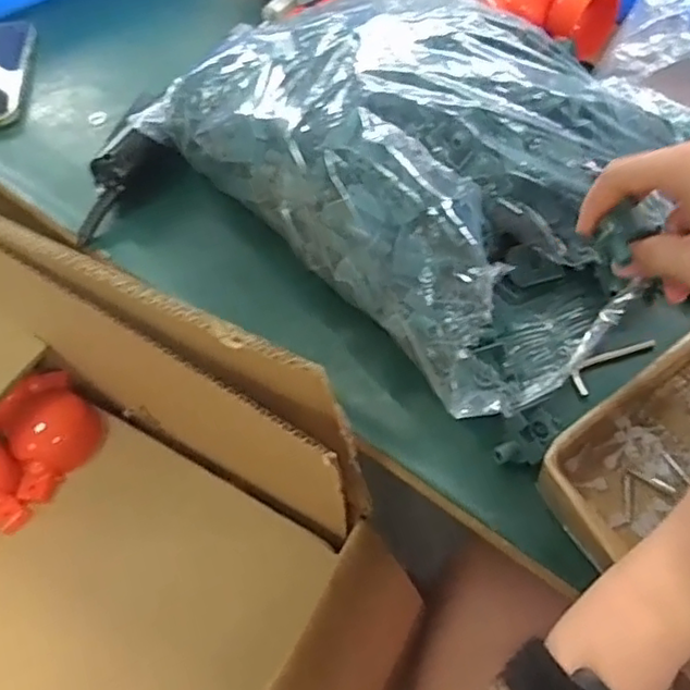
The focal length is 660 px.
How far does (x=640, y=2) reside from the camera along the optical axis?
438mm

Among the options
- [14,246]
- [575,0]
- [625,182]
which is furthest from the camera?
[575,0]

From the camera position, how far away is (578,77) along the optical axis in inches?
16.81

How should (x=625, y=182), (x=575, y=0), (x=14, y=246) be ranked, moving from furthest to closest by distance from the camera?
(x=575, y=0) → (x=14, y=246) → (x=625, y=182)

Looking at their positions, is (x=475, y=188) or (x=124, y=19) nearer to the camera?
(x=475, y=188)

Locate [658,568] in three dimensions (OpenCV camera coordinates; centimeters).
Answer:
(11.9, 8.3, 25.3)

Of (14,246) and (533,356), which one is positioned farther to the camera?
(533,356)

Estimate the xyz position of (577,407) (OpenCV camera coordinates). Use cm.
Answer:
(13.8, 3.6, 38.9)

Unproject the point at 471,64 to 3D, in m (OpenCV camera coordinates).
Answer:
(0.082, -0.181, 0.405)

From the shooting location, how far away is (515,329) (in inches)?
16.76

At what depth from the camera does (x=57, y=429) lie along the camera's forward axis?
569 mm

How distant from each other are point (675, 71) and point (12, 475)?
654 mm

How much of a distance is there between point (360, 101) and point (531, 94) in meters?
0.11

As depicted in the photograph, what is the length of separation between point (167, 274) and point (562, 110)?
292mm

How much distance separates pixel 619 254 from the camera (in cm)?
32.0

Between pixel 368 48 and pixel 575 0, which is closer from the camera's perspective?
pixel 368 48

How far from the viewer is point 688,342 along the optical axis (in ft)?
1.12

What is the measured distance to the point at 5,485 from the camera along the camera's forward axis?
1.829ft

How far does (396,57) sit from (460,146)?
0.237ft

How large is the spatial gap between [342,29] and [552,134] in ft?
0.53

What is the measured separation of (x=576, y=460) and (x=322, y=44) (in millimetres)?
308

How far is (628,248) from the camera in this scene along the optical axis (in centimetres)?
31.9

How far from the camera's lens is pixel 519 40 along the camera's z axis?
421 mm
